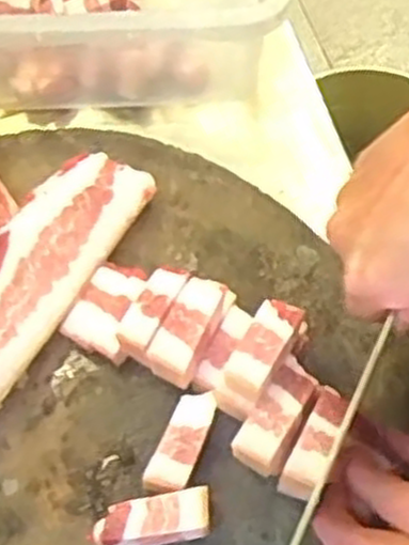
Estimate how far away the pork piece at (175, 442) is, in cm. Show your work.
Opposite edges: (205, 392), (159, 491)
Actual size ≈ 5.7 cm
Apparent size = √((205 - 159)² + (491 - 392)²) = 109 px
Focal length ≈ 860 px
Distance = focal length × actual size / apparent size = 860 × 5.7 / 109 = 45.0 cm
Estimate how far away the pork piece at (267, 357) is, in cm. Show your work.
Opposite edges: (289, 305), (237, 394)
Actual size ≈ 5.2 cm
Apparent size = √((289 - 237)² + (394 - 305)²) = 103 px
Distance = focal length × actual size / apparent size = 860 × 5.2 / 103 = 43.4 cm
